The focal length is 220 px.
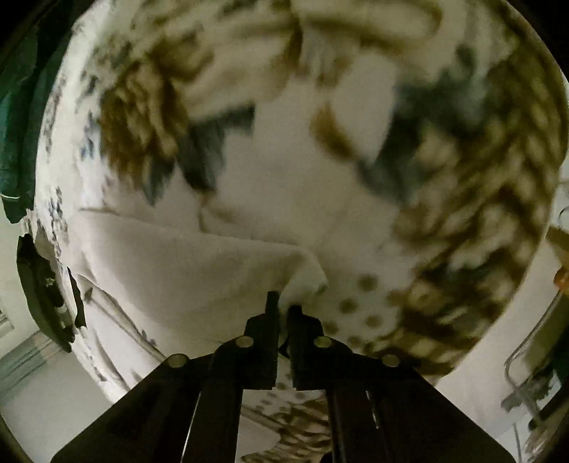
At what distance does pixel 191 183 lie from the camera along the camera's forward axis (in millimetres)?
109

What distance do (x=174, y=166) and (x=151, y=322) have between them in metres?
0.149

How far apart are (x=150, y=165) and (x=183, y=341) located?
14.3cm

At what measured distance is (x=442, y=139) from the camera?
0.063 meters

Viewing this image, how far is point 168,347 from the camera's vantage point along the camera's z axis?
0.178m

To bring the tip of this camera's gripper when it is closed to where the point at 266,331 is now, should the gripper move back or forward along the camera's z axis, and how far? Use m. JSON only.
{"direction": "back", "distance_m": 0.042}

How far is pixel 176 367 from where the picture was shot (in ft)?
0.207

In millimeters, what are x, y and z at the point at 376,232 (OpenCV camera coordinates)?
(39, -4, 85)

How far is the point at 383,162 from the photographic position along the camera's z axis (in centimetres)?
7.5

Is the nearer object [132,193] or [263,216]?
[263,216]

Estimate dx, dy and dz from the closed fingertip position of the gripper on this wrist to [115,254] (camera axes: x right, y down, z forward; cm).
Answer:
(-15.4, -2.5, 2.8)

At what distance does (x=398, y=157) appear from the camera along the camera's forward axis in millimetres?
72

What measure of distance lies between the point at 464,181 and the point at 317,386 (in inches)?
3.77

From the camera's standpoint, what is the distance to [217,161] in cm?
9.9

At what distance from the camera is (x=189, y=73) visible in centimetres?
8.7

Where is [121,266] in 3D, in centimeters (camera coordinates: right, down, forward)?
(-14.6, 2.2, 15.9)

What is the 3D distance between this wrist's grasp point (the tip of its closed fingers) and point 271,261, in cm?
3.4

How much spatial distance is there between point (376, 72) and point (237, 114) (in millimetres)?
65

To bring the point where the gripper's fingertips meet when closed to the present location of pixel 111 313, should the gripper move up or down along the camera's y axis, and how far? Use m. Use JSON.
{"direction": "down", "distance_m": 0.055}

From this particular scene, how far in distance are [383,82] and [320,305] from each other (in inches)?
4.24

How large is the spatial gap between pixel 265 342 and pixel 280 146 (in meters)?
0.081

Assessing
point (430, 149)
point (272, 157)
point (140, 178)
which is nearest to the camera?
point (430, 149)

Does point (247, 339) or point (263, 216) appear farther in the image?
point (263, 216)

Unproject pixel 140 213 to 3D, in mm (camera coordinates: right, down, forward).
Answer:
(-100, -20, 130)

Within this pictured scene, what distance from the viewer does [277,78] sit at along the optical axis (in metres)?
0.075

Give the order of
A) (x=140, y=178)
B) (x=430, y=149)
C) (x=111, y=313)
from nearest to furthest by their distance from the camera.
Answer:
(x=430, y=149), (x=140, y=178), (x=111, y=313)

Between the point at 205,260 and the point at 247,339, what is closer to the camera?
the point at 247,339
